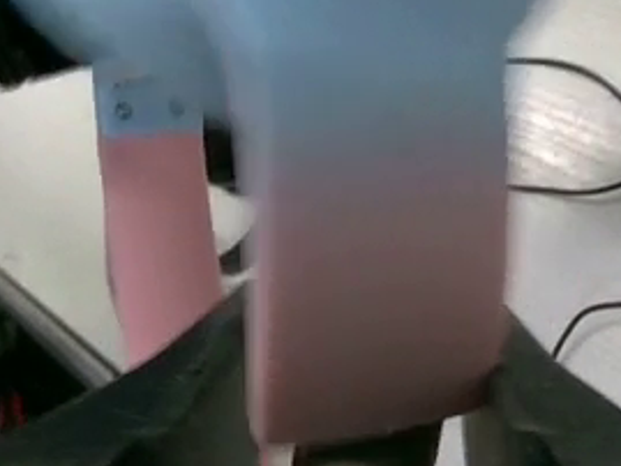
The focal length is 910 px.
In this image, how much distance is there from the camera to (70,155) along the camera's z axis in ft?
1.94

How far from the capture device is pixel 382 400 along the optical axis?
10.8cm

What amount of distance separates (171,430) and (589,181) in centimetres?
33.4

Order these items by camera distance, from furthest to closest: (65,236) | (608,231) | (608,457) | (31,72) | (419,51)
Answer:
(65,236), (608,231), (31,72), (419,51), (608,457)

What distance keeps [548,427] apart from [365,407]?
28 mm

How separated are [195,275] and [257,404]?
138 millimetres

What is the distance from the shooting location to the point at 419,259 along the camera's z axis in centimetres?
10.3

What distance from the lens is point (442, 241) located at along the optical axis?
10.3cm

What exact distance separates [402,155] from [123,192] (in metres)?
0.15

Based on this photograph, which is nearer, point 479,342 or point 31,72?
point 479,342

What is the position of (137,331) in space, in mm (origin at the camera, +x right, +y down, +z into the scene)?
(-44, 25, 242)

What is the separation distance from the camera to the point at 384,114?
0.10 meters

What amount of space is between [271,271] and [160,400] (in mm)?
18

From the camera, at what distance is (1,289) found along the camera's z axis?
1.976 ft

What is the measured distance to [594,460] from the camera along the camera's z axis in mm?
76

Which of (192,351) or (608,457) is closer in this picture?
(608,457)

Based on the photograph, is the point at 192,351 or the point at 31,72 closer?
the point at 192,351

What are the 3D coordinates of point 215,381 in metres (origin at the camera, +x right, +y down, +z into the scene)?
(-0.010, 0.016, 0.102)

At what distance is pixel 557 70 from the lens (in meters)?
0.41

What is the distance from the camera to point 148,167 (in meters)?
0.24

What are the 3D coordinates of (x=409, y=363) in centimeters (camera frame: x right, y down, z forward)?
(1.2, 1.5, 10.7)

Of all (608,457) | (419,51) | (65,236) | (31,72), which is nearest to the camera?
(608,457)
